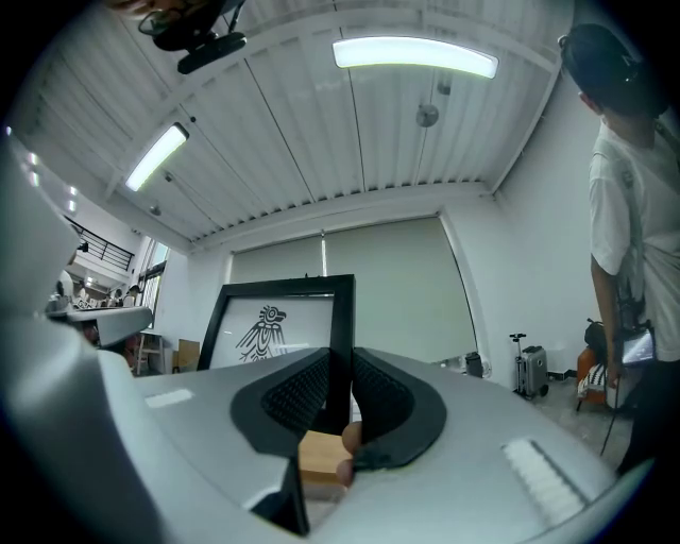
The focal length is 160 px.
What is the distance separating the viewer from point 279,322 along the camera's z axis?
0.13 m

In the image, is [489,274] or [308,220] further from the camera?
[308,220]

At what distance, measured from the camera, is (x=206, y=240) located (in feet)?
8.33

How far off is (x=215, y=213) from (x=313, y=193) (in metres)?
1.61

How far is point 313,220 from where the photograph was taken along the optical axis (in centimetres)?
221.3

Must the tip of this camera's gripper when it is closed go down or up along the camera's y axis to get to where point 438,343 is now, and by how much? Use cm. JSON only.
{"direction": "down", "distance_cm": 79.4}

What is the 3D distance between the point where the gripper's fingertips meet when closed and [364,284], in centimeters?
186.7

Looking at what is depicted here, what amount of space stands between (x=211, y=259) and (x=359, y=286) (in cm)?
266.2

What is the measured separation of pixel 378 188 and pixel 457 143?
1132 millimetres

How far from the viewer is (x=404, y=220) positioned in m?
2.12

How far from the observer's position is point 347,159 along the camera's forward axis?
158.0 cm

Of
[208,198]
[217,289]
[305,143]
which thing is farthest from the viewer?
[217,289]

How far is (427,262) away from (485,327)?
1017mm

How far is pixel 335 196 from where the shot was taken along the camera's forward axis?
211.1 cm

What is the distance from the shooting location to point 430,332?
1.59m

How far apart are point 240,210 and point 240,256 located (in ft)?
2.71

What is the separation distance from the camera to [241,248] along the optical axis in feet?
8.24

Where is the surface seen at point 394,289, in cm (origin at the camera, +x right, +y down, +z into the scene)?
(64.5, 25.5, 184.4)

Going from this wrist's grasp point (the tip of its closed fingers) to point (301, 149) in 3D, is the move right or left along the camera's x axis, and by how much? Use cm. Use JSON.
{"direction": "left", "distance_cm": 40.2}

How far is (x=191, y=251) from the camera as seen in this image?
8.591 ft

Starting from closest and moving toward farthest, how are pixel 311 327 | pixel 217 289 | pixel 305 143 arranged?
pixel 311 327, pixel 305 143, pixel 217 289

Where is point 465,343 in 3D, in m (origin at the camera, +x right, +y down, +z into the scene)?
(1.429, 0.864, 1.449)

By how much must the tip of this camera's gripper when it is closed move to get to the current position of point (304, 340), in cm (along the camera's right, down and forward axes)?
(-2.2, 0.4, 1.2)

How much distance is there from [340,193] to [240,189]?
4.395 feet

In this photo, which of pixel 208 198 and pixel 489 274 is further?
pixel 208 198

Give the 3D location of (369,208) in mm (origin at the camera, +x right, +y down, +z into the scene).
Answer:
(384, -802, 2061)

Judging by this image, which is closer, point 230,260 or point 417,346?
point 417,346
